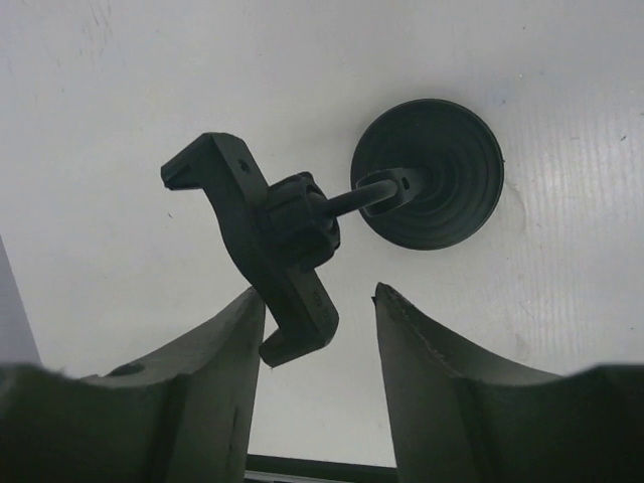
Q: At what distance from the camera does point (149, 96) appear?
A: Looks like 37.8 cm.
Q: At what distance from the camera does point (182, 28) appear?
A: Looks like 35.0 cm.
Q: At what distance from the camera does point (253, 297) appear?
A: Looks like 13.0 cm.
